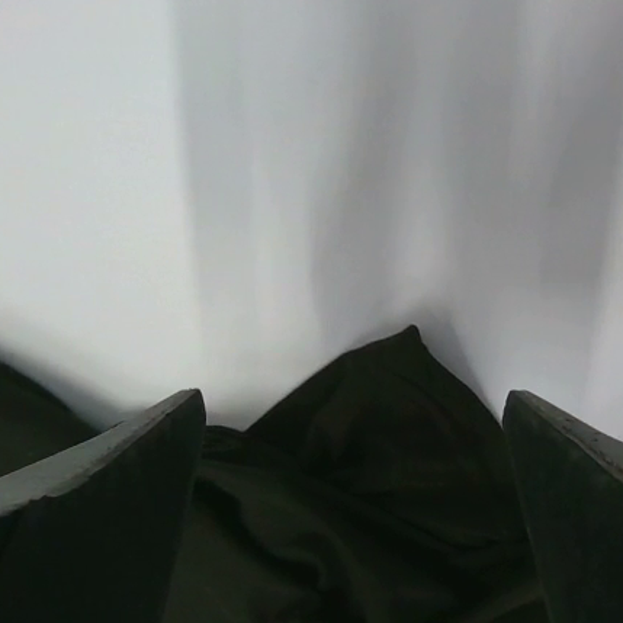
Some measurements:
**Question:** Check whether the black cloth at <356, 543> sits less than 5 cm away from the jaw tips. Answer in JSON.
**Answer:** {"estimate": false}

